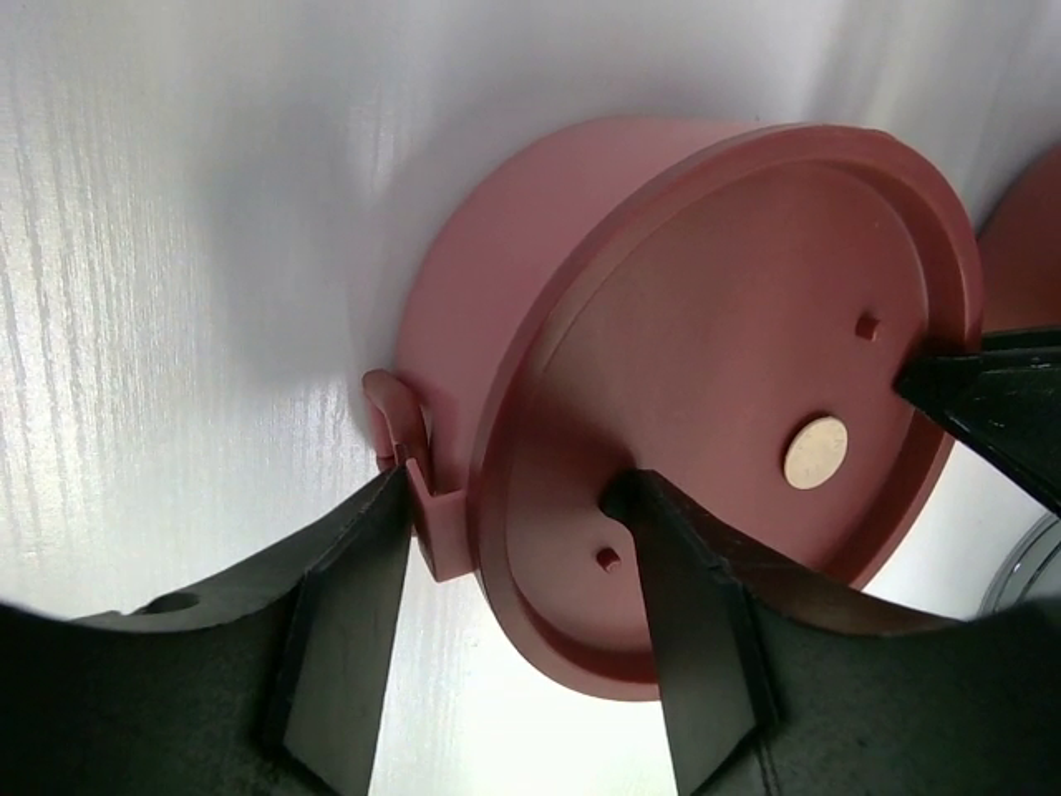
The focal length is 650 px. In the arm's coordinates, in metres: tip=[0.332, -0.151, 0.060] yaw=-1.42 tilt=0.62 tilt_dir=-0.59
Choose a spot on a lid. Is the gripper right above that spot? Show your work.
Lid: at (750, 305)
Where the gripper would land: (524, 487)
Gap right in the image ≈ 0.049 m
Gap up in the image ≈ 0.041 m
Image right, in the arm's axes = (cos(yaw), sin(yaw)) = (cos(-1.42), sin(-1.42)) = (0.150, -0.989)
Image up, in the arm's axes = (-sin(yaw), cos(yaw)) = (0.989, 0.150)
Move = gap right × image right + gap up × image up = 0.049 × (0.150, -0.989) + 0.041 × (0.989, 0.150) = (0.048, -0.042) m
Target = tip + move = (0.332, -0.151) + (0.048, -0.042) = (0.380, -0.193) m
Distance to move = √(0.048² + (-0.042)²) = 0.064 m
Lined up (within 0.02 m)? 0.064 ≥ 0.02, so no
